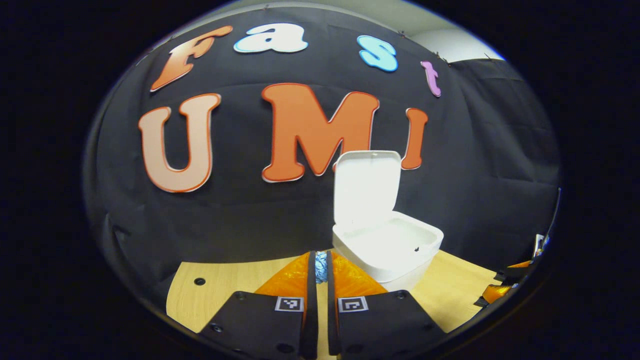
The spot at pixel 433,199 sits 703 mm from the camera.
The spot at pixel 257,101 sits 346 mm from the camera.
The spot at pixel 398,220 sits 402 mm from the camera.
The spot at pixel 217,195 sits 403 mm from the camera.
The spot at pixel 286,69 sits 329 mm from the camera.
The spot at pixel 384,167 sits 373 mm from the camera.
